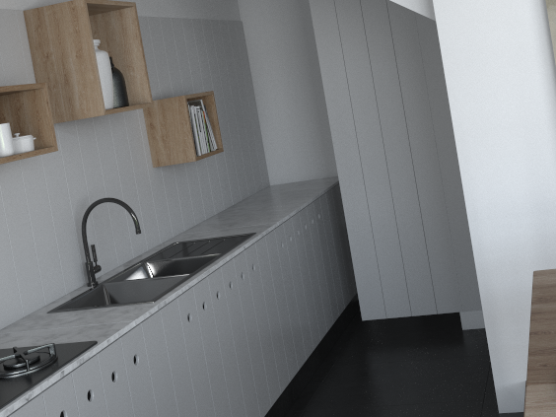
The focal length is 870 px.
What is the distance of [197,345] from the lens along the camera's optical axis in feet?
11.5

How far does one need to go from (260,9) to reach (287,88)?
23.2 inches

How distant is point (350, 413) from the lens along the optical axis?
4.26 meters

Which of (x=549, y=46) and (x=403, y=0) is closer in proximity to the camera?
(x=549, y=46)

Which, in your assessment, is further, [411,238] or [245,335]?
[411,238]

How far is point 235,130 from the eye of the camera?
18.8ft

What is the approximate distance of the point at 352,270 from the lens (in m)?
5.93

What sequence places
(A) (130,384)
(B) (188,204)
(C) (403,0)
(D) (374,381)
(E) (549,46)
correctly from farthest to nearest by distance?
(B) (188,204) > (D) (374,381) > (C) (403,0) > (E) (549,46) > (A) (130,384)

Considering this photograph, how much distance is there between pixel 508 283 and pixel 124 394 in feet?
5.79

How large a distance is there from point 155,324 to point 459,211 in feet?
7.89

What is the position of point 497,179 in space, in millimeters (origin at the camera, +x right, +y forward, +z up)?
(951, 3752, 123)

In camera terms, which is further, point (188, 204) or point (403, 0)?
point (188, 204)

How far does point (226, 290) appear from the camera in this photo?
384 centimetres

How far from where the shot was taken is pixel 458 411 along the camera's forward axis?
13.3 ft

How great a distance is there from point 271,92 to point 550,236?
2.86 meters

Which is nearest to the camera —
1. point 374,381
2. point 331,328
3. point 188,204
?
point 374,381

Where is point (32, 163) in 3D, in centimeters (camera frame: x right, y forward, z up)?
(-99, 355, 19)

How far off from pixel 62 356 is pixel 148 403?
0.45m

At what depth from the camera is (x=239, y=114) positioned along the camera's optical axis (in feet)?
19.2

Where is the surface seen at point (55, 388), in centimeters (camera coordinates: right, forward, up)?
(-63, 258, -51)

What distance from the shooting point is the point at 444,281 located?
5.15 m

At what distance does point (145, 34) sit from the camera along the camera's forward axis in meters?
4.63

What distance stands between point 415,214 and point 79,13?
2428 millimetres
